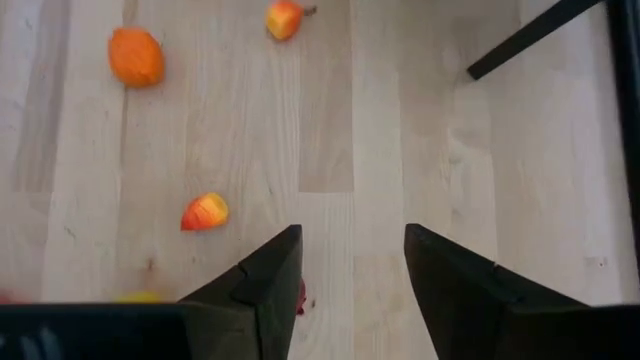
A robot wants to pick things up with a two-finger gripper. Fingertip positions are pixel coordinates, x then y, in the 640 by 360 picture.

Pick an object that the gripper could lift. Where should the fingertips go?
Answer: [[204, 183], [208, 242]]

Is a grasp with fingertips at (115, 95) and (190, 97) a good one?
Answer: No

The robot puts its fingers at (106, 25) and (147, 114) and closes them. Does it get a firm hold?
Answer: Yes

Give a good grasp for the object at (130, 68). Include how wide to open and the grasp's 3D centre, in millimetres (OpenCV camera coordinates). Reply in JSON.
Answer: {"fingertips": [[103, 64], [178, 67]], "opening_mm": 57, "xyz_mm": [-145, -94, 259]}

